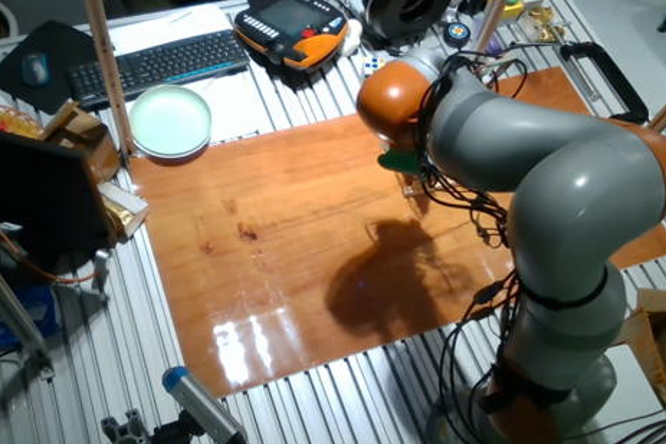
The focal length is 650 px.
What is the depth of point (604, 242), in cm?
71.9
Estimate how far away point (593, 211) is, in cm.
69.9
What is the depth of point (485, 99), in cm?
87.7
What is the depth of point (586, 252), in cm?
72.2
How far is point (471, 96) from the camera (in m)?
0.895
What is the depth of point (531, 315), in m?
0.872
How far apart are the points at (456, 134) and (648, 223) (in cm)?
26.4
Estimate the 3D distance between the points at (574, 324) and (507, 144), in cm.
24.4
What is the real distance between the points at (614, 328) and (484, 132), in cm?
30.5
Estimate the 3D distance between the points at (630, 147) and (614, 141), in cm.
1.8
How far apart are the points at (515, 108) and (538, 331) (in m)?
0.297
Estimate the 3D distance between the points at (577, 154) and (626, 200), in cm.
7.4
